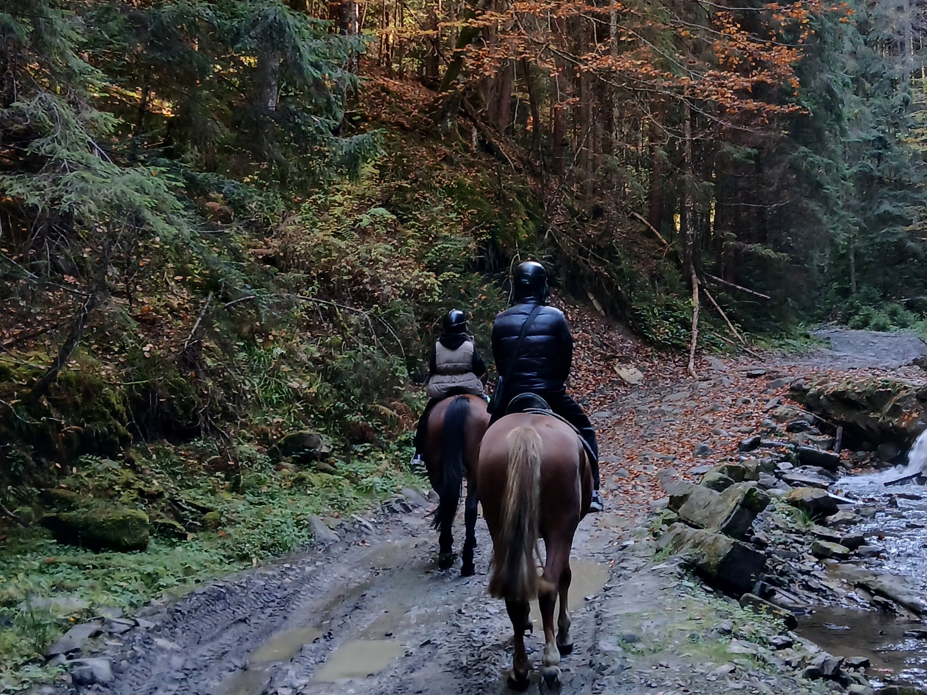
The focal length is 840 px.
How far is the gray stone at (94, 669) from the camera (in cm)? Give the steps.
Opposite edges: (70, 673), (112, 669)
Actual span ≈ 25.3 cm
Span in pixels = √((112 − 70)² + (673 − 669)²) = 42 px
Distance = focal length × actual span / span in pixels = 840 × 25.3 / 42 = 506.0 cm
